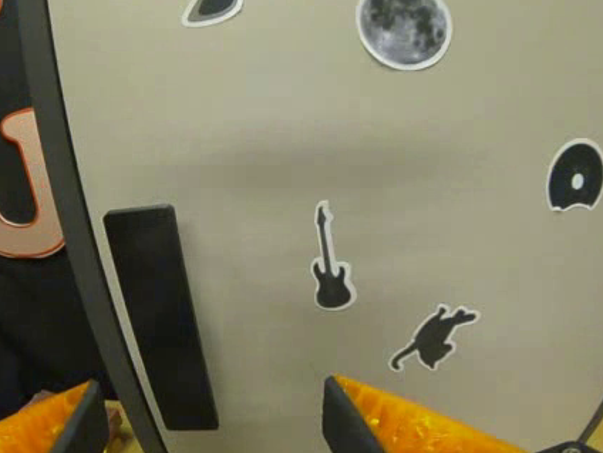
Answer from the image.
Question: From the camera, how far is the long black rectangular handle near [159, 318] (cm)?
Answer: roughly 20.2 cm

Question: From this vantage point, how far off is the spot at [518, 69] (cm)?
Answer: roughly 19.7 cm

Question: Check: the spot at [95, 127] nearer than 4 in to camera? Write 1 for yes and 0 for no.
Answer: 0

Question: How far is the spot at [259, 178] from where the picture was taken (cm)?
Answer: roughly 20.6 cm

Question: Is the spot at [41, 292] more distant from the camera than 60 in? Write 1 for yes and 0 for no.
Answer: 0

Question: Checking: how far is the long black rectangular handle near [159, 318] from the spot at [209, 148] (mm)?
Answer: roughly 91 mm

